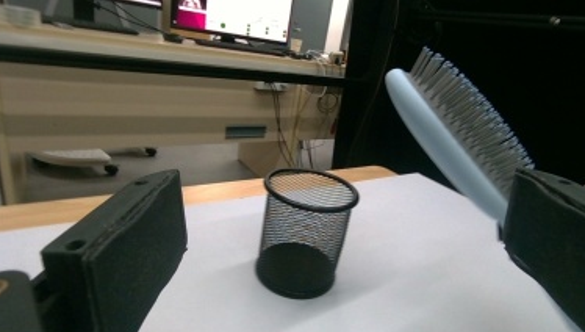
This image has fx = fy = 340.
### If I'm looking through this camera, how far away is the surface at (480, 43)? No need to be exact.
Its depth is about 126 cm.

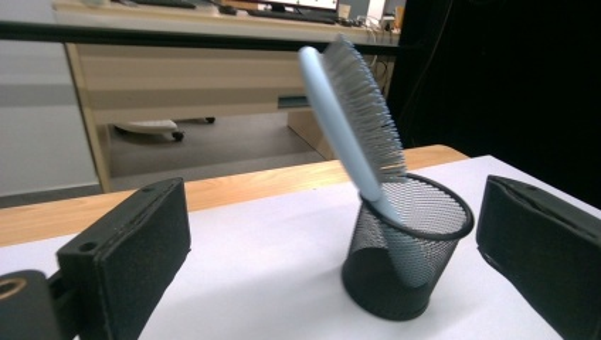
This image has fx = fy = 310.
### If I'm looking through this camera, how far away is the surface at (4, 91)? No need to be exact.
Its depth is about 99 cm.

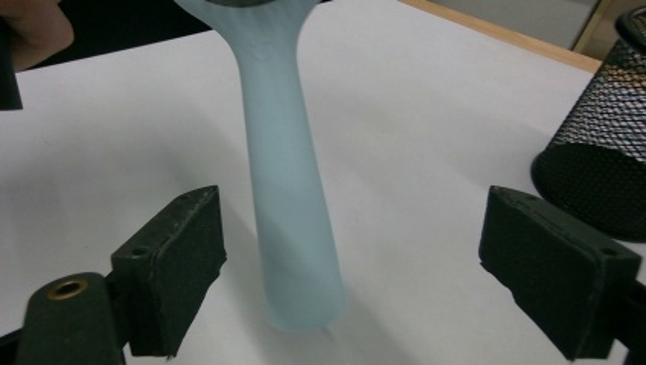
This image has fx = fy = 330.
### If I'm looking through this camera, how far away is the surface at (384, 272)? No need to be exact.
Its depth is about 17 cm.

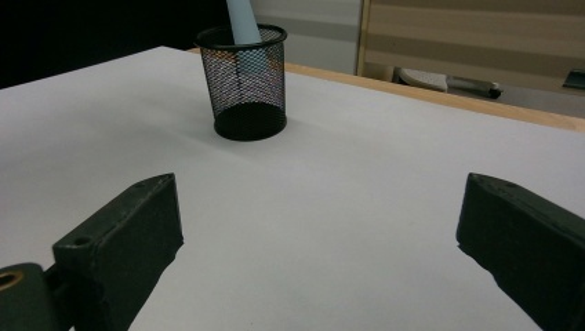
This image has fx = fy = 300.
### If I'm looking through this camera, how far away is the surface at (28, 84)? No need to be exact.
Its depth is about 46 cm.

